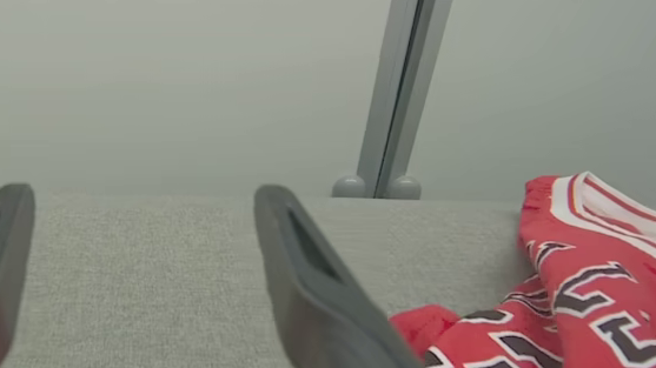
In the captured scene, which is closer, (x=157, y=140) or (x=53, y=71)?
(x=53, y=71)

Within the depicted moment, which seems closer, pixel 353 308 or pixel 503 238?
pixel 353 308

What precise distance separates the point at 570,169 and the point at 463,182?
0.428 feet

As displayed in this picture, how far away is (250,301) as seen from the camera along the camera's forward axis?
11.98 inches

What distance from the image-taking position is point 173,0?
1.949ft

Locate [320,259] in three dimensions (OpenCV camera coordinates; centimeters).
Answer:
(-0.1, 1.1, 9.0)

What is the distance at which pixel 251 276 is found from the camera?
0.325 meters

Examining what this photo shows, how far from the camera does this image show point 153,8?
59.2 centimetres

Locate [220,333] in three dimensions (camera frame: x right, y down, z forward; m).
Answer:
(-0.051, 0.073, 0.278)

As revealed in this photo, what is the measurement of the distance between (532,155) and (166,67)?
0.464 meters

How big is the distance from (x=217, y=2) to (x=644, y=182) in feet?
1.953

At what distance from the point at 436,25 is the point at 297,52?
0.510ft

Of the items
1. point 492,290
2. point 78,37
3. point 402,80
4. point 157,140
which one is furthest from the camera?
point 402,80

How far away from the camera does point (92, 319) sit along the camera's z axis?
269mm

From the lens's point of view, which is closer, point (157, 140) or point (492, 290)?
point (492, 290)

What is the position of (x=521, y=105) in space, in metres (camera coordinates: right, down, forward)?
(0.219, -0.094, 0.762)

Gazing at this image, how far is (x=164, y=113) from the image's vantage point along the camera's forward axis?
650 millimetres

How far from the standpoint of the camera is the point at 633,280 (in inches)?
11.32

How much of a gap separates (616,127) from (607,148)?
0.092 feet

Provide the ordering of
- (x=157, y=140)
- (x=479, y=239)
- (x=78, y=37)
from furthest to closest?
(x=157, y=140) > (x=78, y=37) > (x=479, y=239)

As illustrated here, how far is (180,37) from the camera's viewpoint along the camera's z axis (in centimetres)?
61.4

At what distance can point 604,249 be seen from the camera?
0.316 meters

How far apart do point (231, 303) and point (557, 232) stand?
0.182 m
